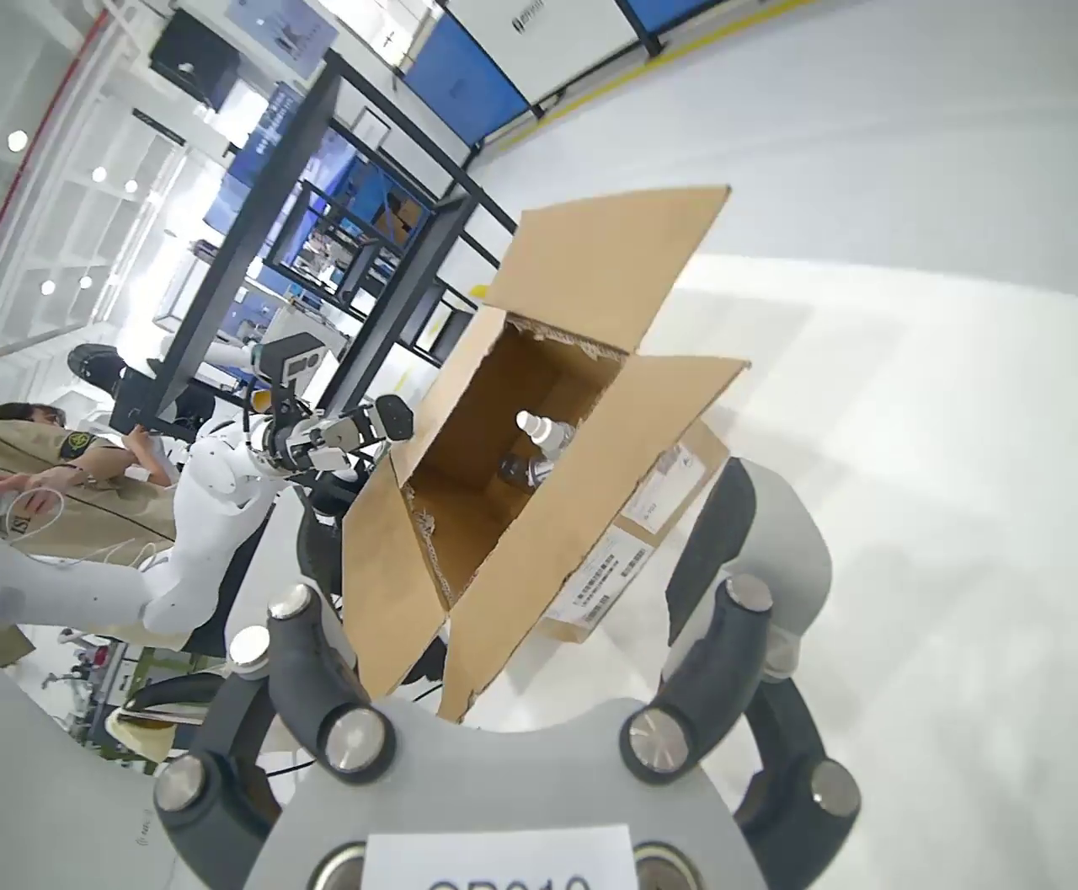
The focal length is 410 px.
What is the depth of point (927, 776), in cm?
19.5
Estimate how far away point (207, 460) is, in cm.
48.3
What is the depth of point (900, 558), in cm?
24.4
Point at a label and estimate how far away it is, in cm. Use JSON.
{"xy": [563, 857], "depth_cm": 4.7}
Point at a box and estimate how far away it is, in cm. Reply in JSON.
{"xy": [440, 538], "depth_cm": 40.2}
